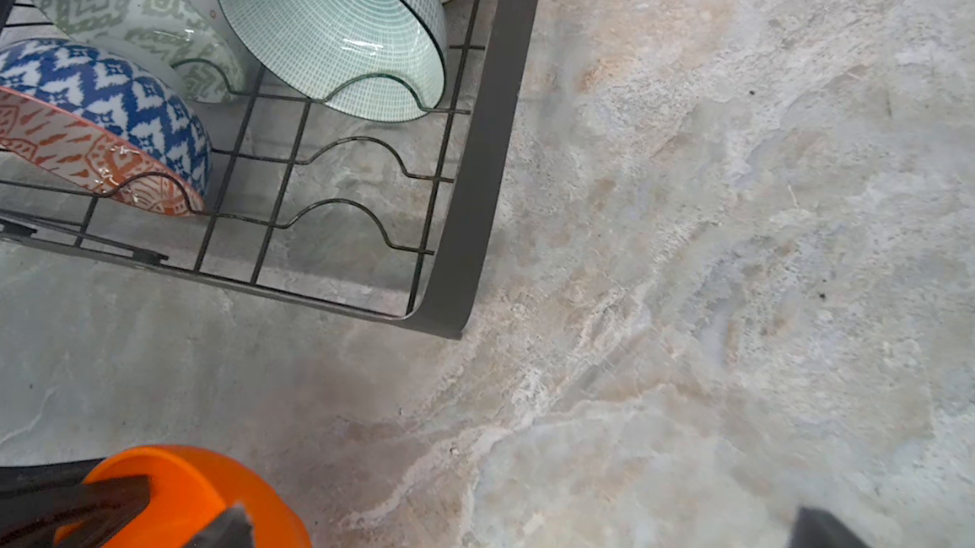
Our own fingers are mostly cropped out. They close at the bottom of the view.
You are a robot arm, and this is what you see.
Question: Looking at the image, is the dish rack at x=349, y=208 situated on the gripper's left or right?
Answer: left

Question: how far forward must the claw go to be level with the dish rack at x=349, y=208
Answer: roughly 23.0 cm

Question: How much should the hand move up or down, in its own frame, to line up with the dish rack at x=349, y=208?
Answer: 5.4 cm down

